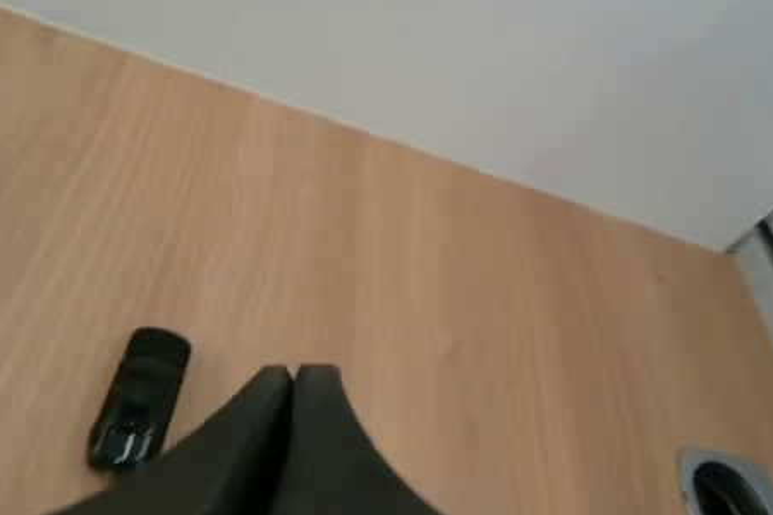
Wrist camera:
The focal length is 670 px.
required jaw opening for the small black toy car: 2.8 cm
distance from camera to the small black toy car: 26.8 cm
